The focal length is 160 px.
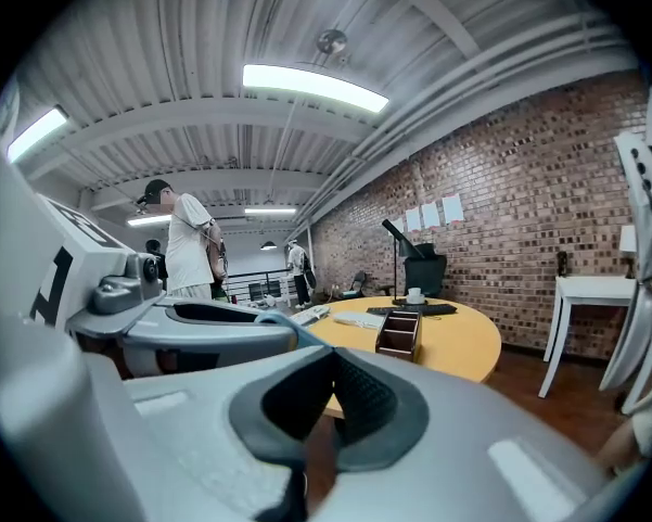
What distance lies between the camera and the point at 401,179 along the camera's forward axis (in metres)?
2.104

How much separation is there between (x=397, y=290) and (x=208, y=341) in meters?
2.630

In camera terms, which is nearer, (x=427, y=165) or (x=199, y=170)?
(x=427, y=165)

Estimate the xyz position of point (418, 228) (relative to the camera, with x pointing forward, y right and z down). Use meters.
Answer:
(1.971, 1.218, -0.439)

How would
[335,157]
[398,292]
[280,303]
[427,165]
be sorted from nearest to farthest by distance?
[427,165] < [398,292] < [335,157] < [280,303]

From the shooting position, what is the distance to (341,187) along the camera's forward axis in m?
3.541

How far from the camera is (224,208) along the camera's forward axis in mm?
4325

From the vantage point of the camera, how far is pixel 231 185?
274.4cm

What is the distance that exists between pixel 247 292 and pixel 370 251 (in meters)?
4.000

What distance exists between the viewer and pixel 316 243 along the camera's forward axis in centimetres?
516.0

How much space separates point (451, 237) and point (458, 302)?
0.754m

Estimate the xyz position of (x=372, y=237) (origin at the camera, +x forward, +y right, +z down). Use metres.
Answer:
(2.822, 0.825, -0.427)

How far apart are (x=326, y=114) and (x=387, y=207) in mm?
1619

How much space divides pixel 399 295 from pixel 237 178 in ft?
11.713

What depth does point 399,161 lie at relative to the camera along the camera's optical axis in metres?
2.069

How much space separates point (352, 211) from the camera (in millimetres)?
3294

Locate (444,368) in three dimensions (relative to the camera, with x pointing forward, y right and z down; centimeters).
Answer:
(31.2, 29.8, 27.4)

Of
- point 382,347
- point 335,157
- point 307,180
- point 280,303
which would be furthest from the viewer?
point 280,303

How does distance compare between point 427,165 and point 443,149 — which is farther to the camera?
point 427,165

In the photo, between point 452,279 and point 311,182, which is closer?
point 452,279

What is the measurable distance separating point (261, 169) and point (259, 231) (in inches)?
109.36

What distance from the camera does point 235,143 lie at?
6.905 feet

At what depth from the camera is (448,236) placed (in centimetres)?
160.0
